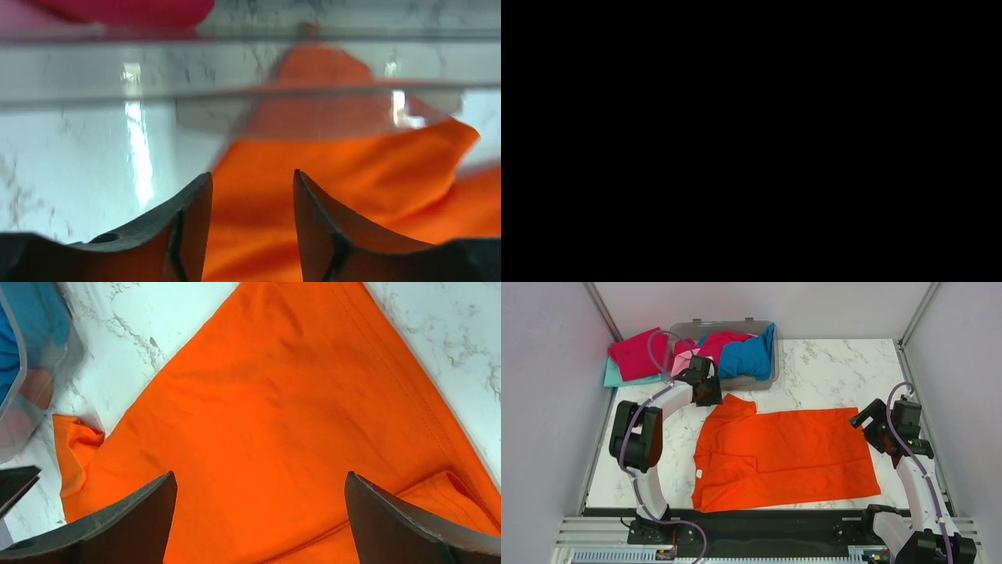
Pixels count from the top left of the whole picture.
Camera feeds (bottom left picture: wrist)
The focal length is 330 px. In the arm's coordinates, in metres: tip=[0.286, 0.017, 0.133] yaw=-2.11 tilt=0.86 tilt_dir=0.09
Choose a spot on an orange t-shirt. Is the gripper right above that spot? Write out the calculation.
Orange t-shirt: at (273, 403)
Spot straight below the gripper: (349, 438)
Gap right in the picture: about -0.066 m
Gap up in the picture: about 0.023 m
Picture right, in the arm's axes = (cos(yaw), sin(yaw)) = (cos(-2.11), sin(-2.11)) = (-0.513, -0.858)
Picture up, in the arm's axes = (-sin(yaw), cos(yaw)) = (0.858, -0.513)
Move = gap right * picture right + gap up * picture up = -0.066 * (-0.513, -0.858) + 0.023 * (0.858, -0.513) = (0.054, 0.045) m
New position = tip + move = (0.286, 0.017) + (0.054, 0.045) = (0.340, 0.062) m
Length of the move = sqrt(0.054^2 + 0.045^2) = 0.070 m
Lined up (within 0.02 m)? 0.070 >= 0.02, so no
